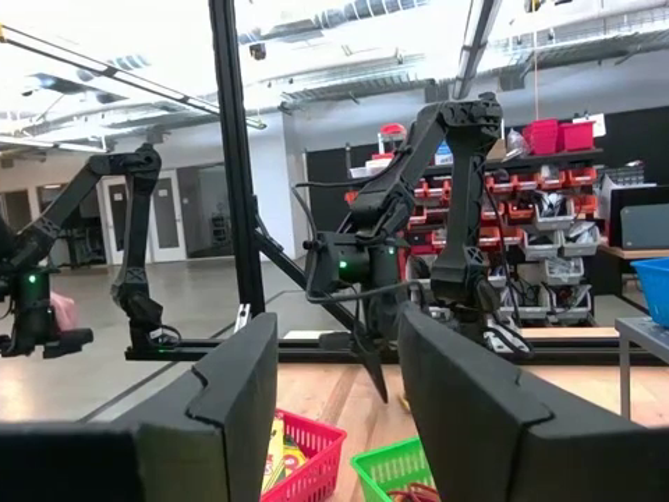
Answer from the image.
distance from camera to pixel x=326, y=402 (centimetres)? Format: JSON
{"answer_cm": 62.8}
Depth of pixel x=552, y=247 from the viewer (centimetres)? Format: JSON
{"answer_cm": 210.7}
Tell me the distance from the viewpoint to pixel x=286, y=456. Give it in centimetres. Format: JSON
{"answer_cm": 42.9}
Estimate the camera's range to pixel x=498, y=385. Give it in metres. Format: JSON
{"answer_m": 0.071}
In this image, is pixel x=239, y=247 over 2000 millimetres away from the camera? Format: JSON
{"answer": false}
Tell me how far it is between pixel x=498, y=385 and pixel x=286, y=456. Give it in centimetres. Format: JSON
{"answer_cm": 40.5}
